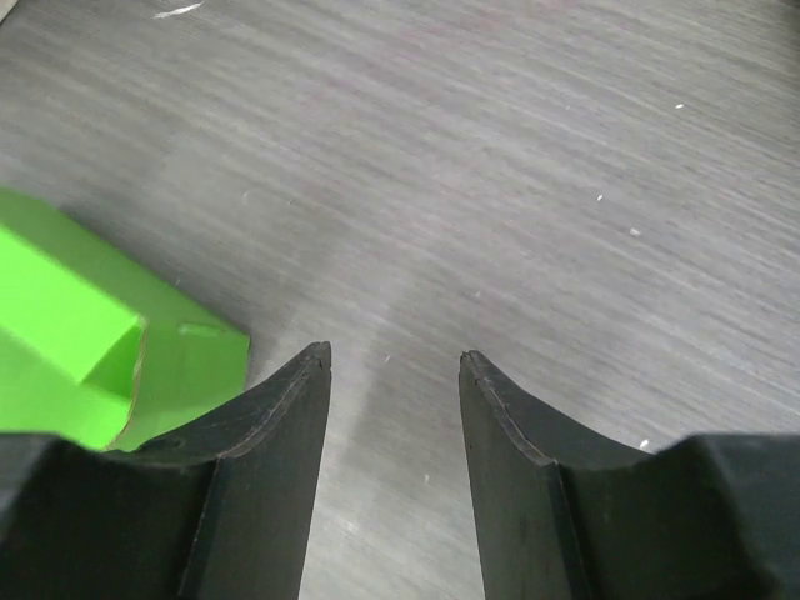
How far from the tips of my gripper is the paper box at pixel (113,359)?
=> Roughly 8.0cm.
